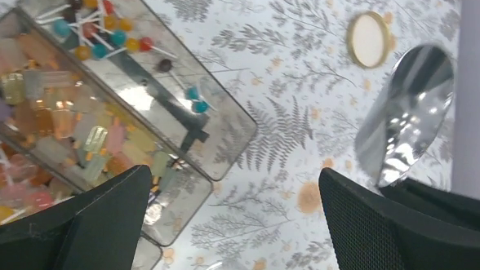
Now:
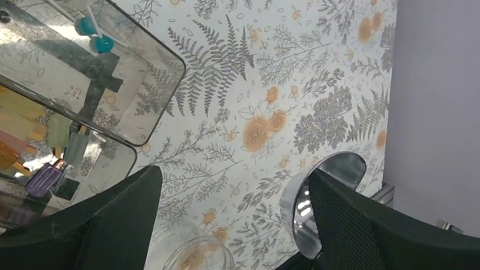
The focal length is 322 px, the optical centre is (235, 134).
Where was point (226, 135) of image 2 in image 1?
[283, 194]
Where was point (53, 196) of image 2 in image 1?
hidden
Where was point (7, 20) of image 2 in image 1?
[145, 85]
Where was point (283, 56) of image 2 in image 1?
[339, 134]
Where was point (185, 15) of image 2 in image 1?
[261, 93]
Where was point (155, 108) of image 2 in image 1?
[228, 160]
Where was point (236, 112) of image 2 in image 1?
[293, 175]
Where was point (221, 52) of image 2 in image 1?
[286, 124]
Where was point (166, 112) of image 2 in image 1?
[236, 164]
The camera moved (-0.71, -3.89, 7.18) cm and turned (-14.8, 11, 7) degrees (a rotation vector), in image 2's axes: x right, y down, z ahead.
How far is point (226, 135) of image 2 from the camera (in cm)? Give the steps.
In image 1: (283, 194)
Lens distortion: small
Without the rotation = (283, 194) rotated by (14.8, -11, -7) degrees = (222, 107)
Shift in y = 107 − 135 = -28 px
Pixels from centre = 107 − 134 = -27 px
Depth = (focal length × move down − pixels from centre × move ahead) ÷ shift = (322 × (-3.89) − (-27) × 7.18) ÷ (-28) = (-1252.58 − (-193.86)) ÷ (-28) = -1058.72 ÷ (-28) = 37.8 cm
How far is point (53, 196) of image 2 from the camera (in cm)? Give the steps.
In image 1: hidden, so can't triangulate
Estimated depth ≈ 26.8 cm
